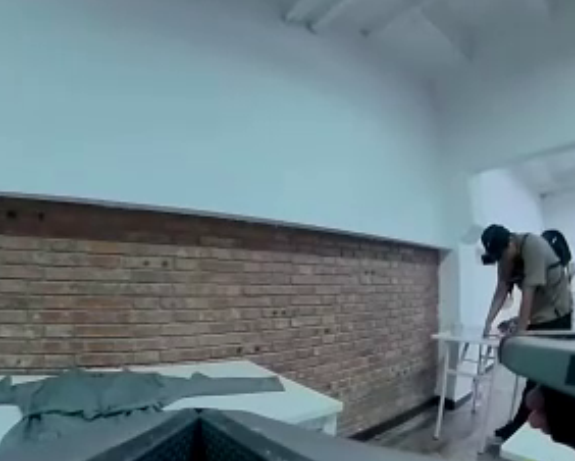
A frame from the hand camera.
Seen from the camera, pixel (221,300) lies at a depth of 1.40 metres.
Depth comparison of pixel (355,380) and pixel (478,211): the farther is pixel (478,211).
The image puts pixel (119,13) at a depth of 1.15 metres.
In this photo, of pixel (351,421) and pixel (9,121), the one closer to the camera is pixel (9,121).
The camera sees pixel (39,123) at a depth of 0.88 metres.
